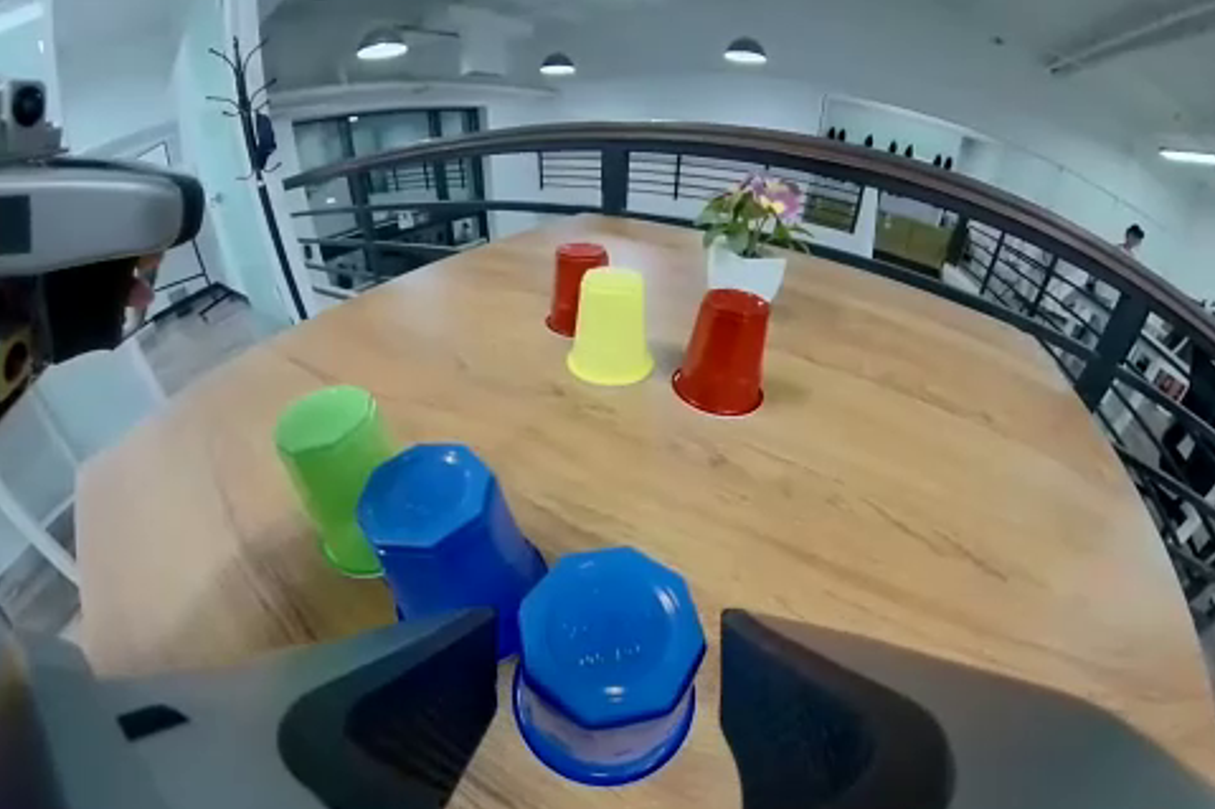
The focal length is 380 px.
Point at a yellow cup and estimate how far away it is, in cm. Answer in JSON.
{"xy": [610, 353], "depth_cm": 29.4}
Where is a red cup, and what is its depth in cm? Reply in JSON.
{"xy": [721, 376], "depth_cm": 26.2}
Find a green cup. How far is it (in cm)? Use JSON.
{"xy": [333, 442], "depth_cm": 13.3}
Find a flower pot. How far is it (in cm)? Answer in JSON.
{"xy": [757, 277], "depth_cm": 38.7}
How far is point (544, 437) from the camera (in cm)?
25.6
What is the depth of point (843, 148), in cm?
59.0
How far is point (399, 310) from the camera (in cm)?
41.6
